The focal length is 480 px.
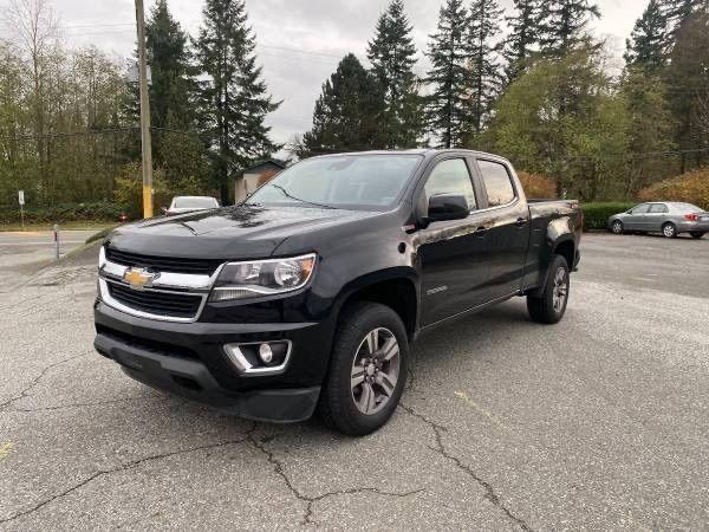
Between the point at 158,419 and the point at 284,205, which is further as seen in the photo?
the point at 284,205

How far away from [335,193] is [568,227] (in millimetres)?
3281

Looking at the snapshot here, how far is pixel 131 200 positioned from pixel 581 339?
3246cm

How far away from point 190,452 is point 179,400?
0.75 metres

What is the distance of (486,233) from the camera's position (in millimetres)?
4141

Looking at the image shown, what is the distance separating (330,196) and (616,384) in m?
2.76

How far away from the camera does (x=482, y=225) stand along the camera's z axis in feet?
13.4

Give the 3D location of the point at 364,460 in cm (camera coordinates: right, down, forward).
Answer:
(6, 111, 277)

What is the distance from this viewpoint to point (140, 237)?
2875 mm

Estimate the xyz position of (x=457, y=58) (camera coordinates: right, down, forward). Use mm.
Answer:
(9222, -18496, 43250)

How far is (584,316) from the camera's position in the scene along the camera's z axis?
20.2 feet

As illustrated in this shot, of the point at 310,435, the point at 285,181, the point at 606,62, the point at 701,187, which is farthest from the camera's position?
the point at 606,62

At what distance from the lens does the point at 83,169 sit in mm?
33531

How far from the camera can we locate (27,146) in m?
30.9

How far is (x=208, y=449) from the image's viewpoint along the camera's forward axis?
287 cm

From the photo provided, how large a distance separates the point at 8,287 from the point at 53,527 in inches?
314

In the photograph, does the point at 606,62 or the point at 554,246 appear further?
the point at 606,62

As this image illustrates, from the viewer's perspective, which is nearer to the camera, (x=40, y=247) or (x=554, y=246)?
(x=554, y=246)

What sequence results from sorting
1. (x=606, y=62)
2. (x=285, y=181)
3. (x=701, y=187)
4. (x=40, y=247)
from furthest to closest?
1. (x=606, y=62)
2. (x=701, y=187)
3. (x=40, y=247)
4. (x=285, y=181)

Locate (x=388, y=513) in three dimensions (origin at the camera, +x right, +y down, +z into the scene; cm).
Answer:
(16, 118, 232)

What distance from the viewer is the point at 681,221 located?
19156 millimetres

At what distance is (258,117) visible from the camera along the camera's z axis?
41.8m

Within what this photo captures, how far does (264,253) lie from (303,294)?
297mm
